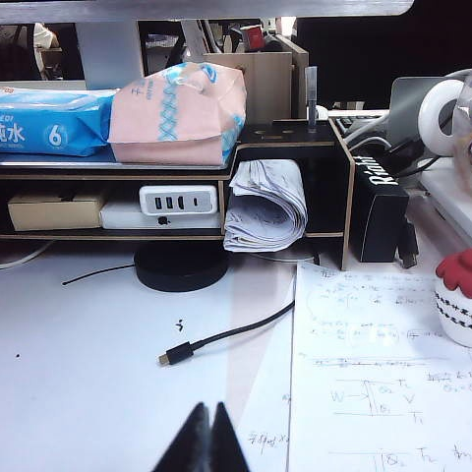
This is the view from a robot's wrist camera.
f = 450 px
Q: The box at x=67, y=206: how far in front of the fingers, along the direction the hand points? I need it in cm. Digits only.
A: 34.7
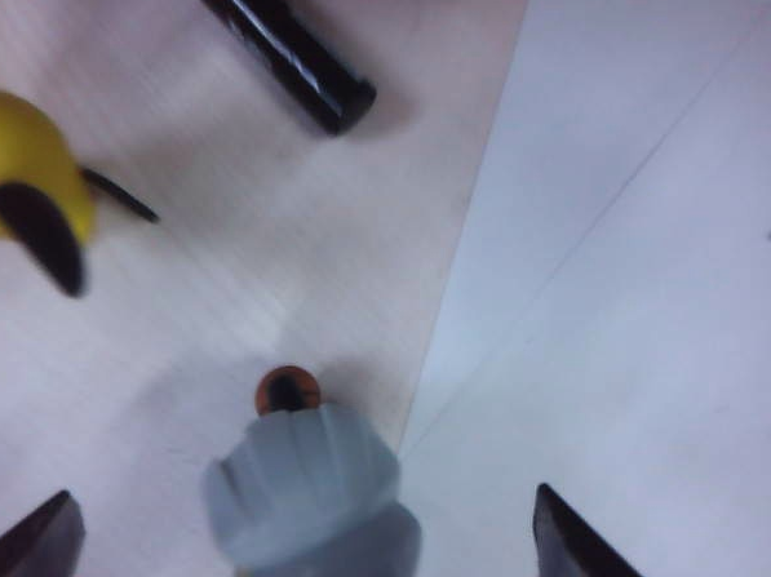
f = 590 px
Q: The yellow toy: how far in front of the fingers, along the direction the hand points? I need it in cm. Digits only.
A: 4.0
